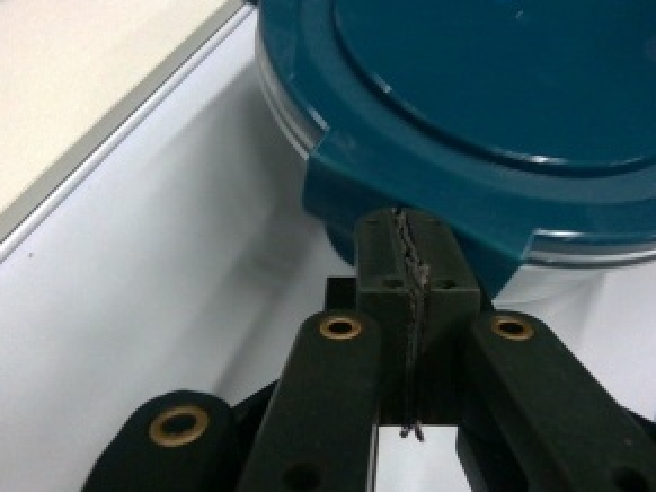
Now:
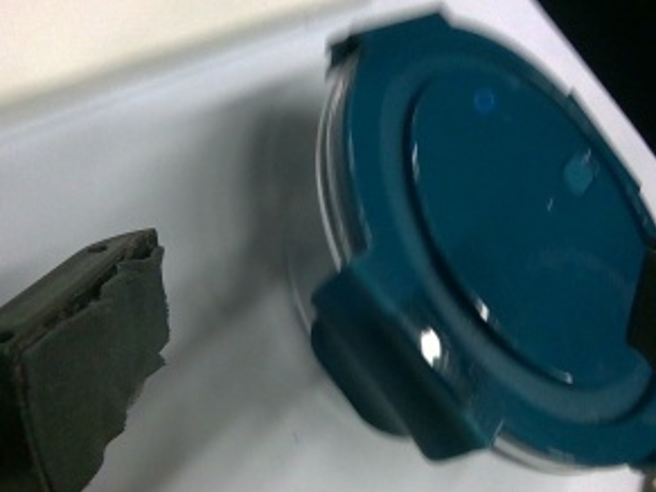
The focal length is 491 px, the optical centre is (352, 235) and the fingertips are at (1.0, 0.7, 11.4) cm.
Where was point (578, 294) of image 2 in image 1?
[609, 83]
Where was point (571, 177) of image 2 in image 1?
out of view
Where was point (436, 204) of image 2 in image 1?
[388, 70]
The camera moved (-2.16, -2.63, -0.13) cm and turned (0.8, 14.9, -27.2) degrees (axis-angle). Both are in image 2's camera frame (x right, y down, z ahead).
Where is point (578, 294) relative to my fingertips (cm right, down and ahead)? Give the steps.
Match in image 1: (609, 83)
Lens distortion: small
Corrected for the turn = (609, 83) rotated by (-0.8, -14.9, 27.2) degrees = (500, 198)
Parallax in y = 198 − 294 = -96 px
Pixels from centre = 198 − 235 = -37 px
Depth = (focal length × move down − pixels from centre × move ahead) ÷ parallax = (491 × (-2.63) − (-37) × (-0.13)) ÷ (-96) = (-1291.33 − 4.81) ÷ (-96) = -1296.14 ÷ (-96) = 13.5 cm
Right of the camera = (x − centre x) × depth ÷ focal length = (578 − 352) × 13.5 ÷ 491 = 6.2 cm
Down from the camera = (y − centre y) × depth ÷ focal length = (294 − 235) × 13.5 ÷ 491 = 1.6 cm
Offset = (right, down, depth) − fingertips = (6.2, 1.6, 13.5) − (1.0, 0.7, 11.4) = (5.2, 0.9, 2.1) cm
Between the fingers? no
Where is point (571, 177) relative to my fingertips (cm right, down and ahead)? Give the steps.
Match in image 1: out of view, so can't triangulate
Depth ≈ 16.7 cm
Right of the camera = (x − centre x) × depth ÷ focal length = (571 − 352) × 16.7 ÷ 491 = 7.4 cm
Down from the camera = (y − centre y) × depth ÷ focal length = (177 − 235) × 16.7 ÷ 491 = -2.0 cm
Offset = (right, down, depth) − fingertips = (7.4, -2.0, 16.7) − (1.0, 0.7, 11.4) = (6.4, -2.7, 5.3) cm
Between the fingers? no
